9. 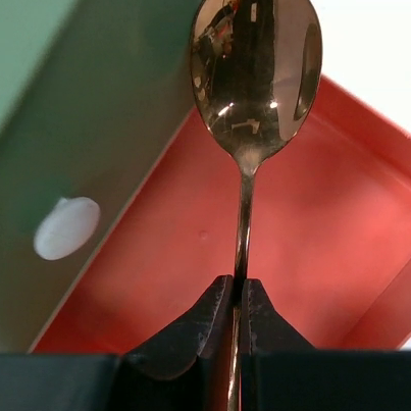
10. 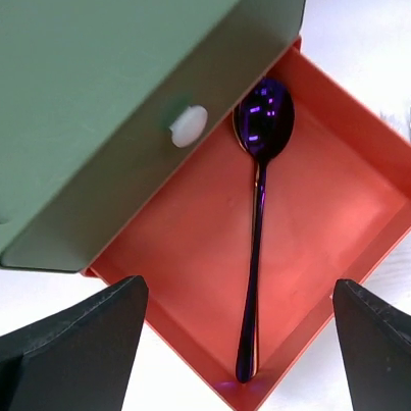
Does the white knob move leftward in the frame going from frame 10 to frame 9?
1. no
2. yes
2

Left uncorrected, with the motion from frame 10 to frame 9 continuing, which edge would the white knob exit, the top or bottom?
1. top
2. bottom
2

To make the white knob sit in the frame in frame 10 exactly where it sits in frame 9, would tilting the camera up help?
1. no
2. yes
2

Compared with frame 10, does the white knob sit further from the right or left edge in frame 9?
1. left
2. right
2

